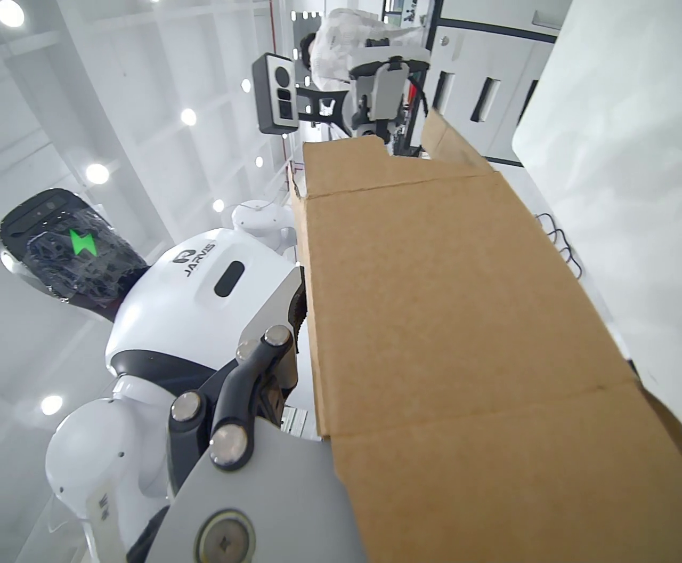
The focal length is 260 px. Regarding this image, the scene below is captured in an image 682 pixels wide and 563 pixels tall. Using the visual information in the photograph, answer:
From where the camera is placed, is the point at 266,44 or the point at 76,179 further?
the point at 266,44

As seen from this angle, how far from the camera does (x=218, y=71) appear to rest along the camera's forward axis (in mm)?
4796

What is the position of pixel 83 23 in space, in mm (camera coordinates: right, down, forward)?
(-3143, -3221, 2857)

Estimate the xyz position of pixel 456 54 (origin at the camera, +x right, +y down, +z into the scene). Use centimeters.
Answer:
(37.8, -65.0, 71.3)

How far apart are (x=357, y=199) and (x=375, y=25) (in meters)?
1.469

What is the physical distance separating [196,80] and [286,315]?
6064 millimetres

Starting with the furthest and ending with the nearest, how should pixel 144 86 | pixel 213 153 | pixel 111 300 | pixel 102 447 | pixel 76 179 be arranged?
pixel 213 153
pixel 144 86
pixel 76 179
pixel 111 300
pixel 102 447

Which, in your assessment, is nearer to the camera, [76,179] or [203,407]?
[203,407]

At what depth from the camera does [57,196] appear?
0.429 metres

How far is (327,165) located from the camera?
109mm

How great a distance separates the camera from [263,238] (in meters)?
0.599

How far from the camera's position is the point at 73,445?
27.3cm

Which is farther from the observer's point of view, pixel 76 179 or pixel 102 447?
pixel 76 179

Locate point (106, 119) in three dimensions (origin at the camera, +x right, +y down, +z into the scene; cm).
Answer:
(-305.2, -211.3, 332.7)

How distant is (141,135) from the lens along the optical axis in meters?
3.773

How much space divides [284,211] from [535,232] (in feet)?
1.869

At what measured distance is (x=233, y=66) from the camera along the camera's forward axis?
507.9 cm

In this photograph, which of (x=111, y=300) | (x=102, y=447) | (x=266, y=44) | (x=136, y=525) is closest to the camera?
(x=136, y=525)

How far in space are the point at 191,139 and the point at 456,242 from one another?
5616 millimetres

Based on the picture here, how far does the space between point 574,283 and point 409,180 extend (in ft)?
0.216

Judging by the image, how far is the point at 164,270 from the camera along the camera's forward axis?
1.262 ft

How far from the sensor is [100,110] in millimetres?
3266

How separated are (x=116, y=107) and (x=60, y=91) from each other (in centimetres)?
65.0
